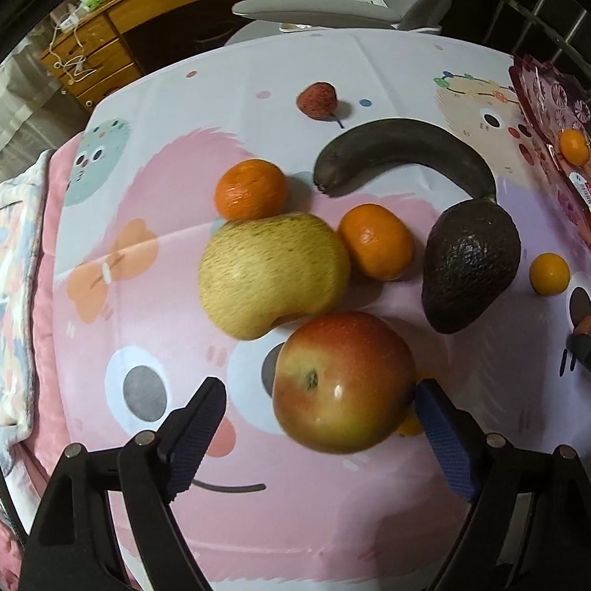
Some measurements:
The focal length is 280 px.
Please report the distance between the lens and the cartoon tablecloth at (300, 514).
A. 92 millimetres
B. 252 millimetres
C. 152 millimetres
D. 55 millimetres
C
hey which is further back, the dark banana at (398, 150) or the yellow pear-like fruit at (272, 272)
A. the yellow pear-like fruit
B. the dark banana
B
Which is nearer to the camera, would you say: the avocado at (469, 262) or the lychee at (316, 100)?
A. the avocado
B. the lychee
A
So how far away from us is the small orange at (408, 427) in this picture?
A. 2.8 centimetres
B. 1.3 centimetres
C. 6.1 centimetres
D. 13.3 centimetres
D
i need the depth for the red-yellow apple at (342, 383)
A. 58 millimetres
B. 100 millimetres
B
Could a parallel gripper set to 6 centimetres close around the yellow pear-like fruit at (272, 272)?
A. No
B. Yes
B
